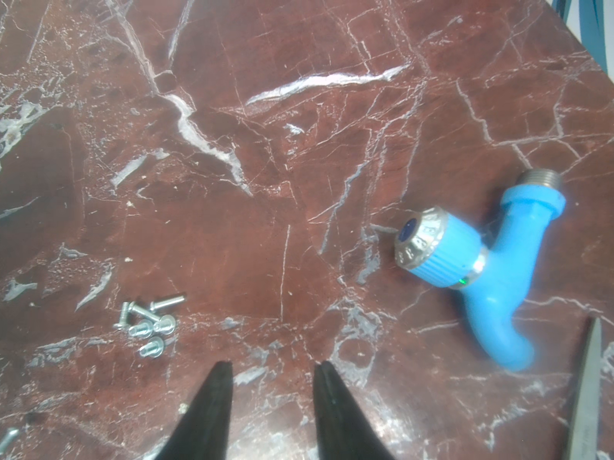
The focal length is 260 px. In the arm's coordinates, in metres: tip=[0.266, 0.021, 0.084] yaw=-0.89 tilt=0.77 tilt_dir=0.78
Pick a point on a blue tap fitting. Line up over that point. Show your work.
Blue tap fitting: pixel (442, 253)
Spot straight below the gripper: (283, 347)
Offset right in the image ≈ 0.085 m
Offset up in the image ≈ 0.048 m
Image right, in the arm's axes = (cos(yaw), sin(yaw)) = (cos(-0.89), sin(-0.89)) = (0.629, -0.777)
Image up, in the arm's axes = (-sin(yaw), cos(yaw)) = (0.777, 0.629)
Move = offset right × image right + offset up × image up = 0.085 × (0.629, -0.777) + 0.048 × (0.777, 0.629) = (0.091, -0.036) m
Goal = tip + move = (0.266, 0.021) + (0.091, -0.036) = (0.357, -0.015) m
Distance to move = √(0.091² + (-0.036)²) = 0.098 m
Lined up before moving (within 0.02 m)? 0.098 ≥ 0.02, so no
